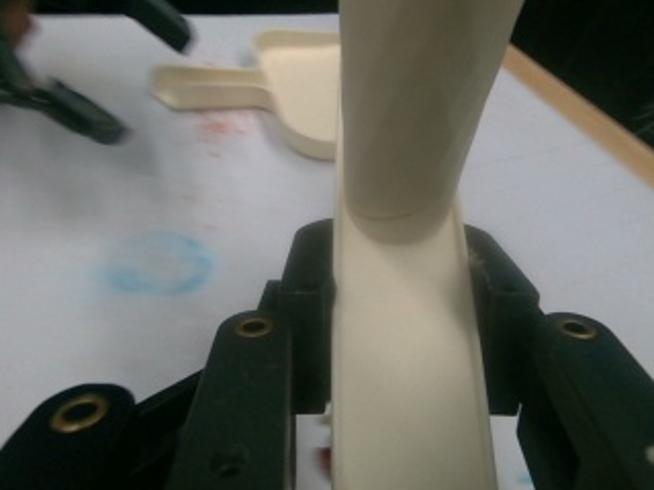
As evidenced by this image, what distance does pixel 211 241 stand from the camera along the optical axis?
0.259 m

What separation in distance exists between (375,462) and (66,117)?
0.230 meters

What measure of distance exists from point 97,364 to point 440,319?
178mm

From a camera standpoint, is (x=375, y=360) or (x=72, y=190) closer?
(x=375, y=360)

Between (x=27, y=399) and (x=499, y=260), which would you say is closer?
(x=499, y=260)

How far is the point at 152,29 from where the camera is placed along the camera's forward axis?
0.272 metres

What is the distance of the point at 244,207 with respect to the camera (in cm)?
28.1

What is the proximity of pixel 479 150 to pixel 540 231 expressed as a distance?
93mm

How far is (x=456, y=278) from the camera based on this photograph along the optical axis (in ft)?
0.289

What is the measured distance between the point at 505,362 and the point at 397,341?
0.020m

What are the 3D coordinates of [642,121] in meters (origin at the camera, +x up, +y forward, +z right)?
(0.464, 1.586, 1.184)

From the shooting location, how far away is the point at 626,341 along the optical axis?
252 mm

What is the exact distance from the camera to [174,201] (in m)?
0.276

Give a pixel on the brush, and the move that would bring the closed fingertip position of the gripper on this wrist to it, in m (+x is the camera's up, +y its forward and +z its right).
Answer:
(411, 254), offset (0.005, -0.019, 0.002)

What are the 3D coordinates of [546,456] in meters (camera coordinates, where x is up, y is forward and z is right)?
(-0.032, 0.065, 0.033)

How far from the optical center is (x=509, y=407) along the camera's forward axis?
0.079m

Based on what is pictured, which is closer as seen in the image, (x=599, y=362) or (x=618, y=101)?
(x=599, y=362)

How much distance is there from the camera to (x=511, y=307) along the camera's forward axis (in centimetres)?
7.6
